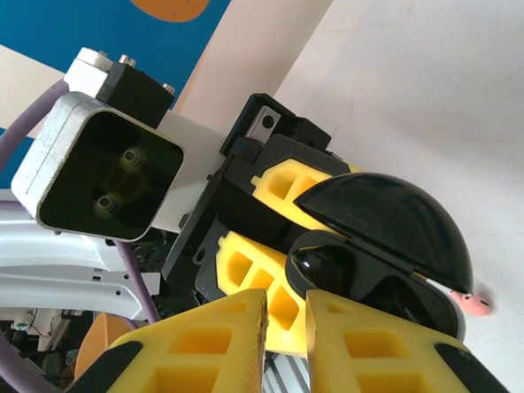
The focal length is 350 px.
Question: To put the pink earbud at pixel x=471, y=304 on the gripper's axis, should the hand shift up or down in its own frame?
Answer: down

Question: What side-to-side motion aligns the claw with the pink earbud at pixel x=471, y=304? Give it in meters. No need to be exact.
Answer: 0.15 meters right

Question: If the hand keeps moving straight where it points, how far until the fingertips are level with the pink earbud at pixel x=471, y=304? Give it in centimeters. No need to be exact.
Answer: approximately 13 centimeters

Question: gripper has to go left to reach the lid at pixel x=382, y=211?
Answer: no

